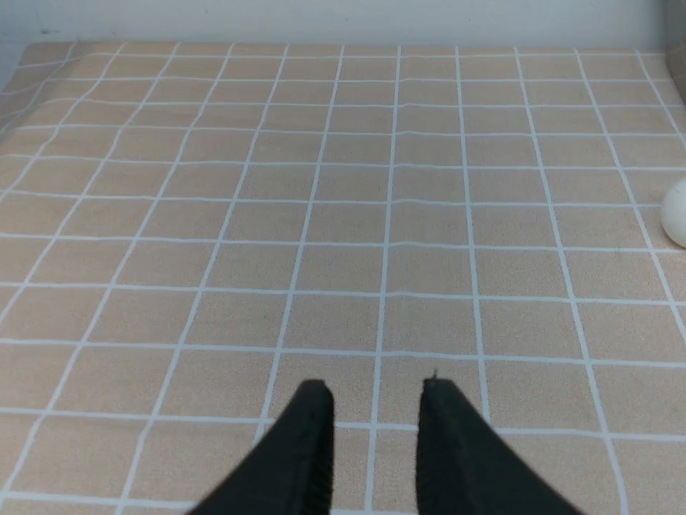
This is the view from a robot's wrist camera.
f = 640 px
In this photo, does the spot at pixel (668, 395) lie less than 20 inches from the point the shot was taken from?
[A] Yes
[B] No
A

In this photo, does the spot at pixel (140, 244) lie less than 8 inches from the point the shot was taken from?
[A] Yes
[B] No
B

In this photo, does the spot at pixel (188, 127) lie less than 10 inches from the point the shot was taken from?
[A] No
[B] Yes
A

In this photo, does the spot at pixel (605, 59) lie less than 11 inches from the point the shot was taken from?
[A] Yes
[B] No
B

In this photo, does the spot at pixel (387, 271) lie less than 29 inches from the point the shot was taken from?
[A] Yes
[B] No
A

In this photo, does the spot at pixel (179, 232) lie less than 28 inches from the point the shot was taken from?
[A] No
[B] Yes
B

